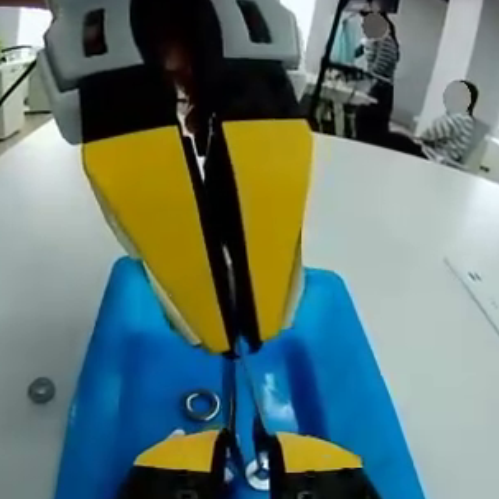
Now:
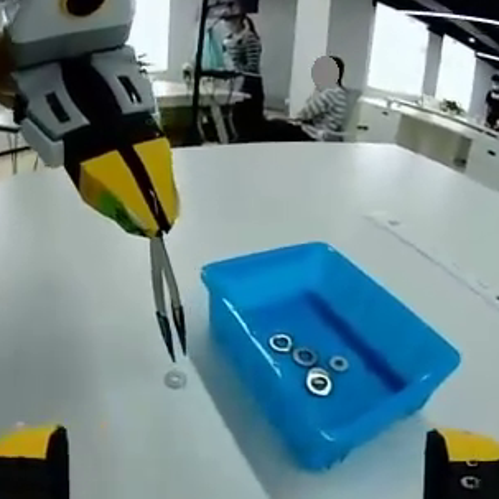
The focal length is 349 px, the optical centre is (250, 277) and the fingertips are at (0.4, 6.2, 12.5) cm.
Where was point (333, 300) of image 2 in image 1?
[318, 361]
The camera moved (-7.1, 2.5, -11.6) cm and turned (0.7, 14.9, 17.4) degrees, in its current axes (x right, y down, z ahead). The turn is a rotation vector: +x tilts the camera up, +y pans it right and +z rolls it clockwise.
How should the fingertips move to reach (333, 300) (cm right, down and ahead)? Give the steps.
Match in image 1: (318, 361)
Lens distortion: small
Corrected for the turn = (318, 361) rotated by (-0.7, -14.9, -17.4) degrees = (250, 353)
Shift in x = 250 - 333 = -83 px
Pixels from centre = 250 - 250 = 0 px
Depth = (focal length * move right - pixels from centre * move ahead) / shift = (349 * (-7.1) - 0 * (-11.6)) / (-83) = (-2477.9 - 0) / (-83) = -2477.9 / (-83) = 29.9 cm
Right of the camera ≈ 7.3 cm
Down from the camera ≈ 2.0 cm
Offset = (right, down, depth) - fingertips = (7.3, 2.0, 29.9) - (0.4, 6.2, 12.5) = (6.9, -4.2, 17.4) cm
Between the fingers? no
